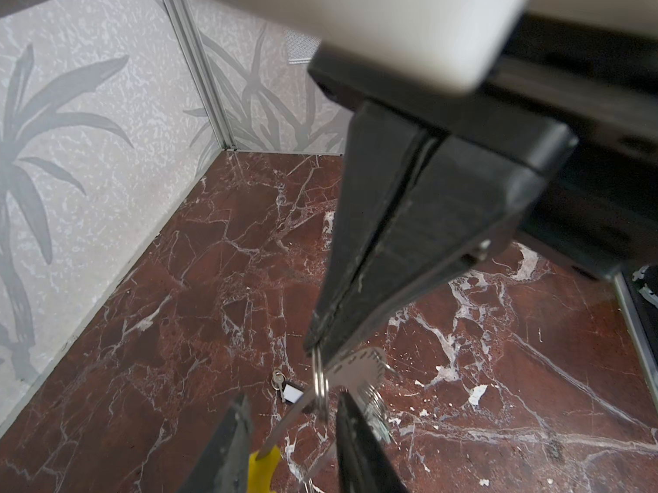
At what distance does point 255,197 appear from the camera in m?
0.585

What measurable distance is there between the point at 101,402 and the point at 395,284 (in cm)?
46.1

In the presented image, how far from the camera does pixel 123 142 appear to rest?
19.53 inches

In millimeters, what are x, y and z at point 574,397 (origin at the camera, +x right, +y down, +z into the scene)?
(248, 145, 337)

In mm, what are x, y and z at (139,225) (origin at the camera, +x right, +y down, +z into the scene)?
(-386, -39, 549)

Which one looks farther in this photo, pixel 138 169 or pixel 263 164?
pixel 263 164

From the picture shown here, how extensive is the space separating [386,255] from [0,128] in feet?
1.741

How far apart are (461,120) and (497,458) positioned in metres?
0.348

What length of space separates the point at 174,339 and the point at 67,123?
35.6cm

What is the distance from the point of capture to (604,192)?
7.6 centimetres

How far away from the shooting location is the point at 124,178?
50.6 centimetres

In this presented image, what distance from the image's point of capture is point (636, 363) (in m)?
0.354

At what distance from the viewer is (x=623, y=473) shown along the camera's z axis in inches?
11.76

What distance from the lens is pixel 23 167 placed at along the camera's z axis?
0.358 meters

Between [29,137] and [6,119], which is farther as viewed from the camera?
[29,137]

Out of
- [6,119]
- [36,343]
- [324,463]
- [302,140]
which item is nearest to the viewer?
[324,463]

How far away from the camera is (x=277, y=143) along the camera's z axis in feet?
2.481

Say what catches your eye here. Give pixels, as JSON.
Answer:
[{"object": "keyring", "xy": [292, 394]}, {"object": "small silver ring", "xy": [321, 382]}]
